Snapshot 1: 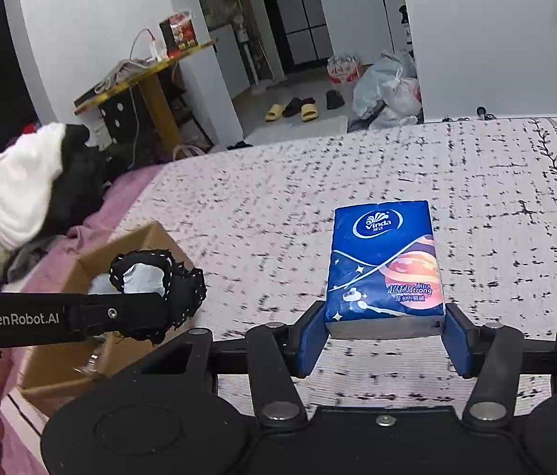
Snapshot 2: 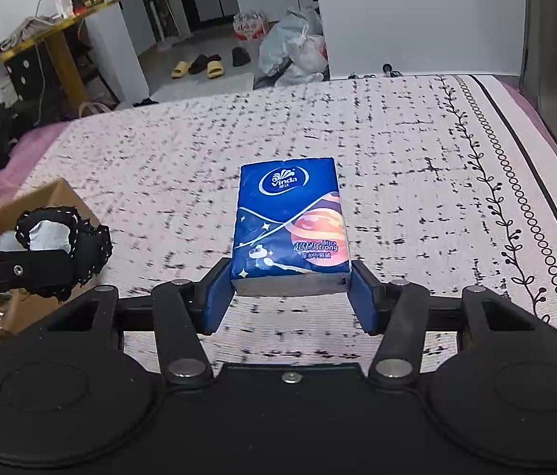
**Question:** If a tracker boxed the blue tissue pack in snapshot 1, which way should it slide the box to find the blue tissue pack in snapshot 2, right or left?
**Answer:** Left

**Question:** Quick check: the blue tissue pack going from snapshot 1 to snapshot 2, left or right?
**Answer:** Left

